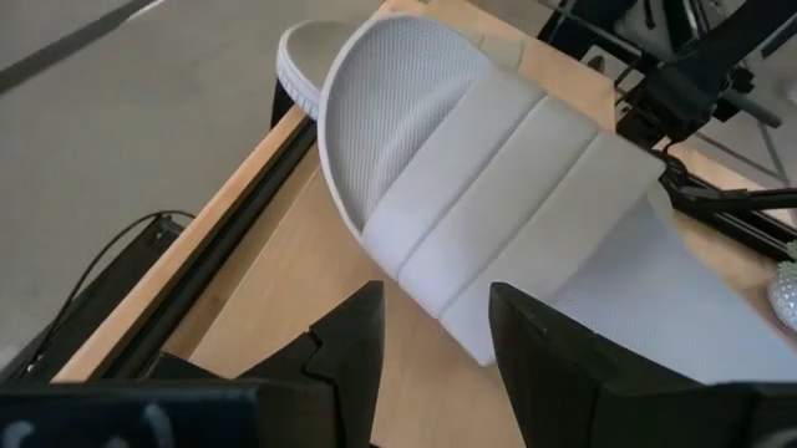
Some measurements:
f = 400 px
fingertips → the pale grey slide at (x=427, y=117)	9.4 cm.
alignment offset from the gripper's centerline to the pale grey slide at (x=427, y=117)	Right by 0.1 cm and up by 4.1 cm.
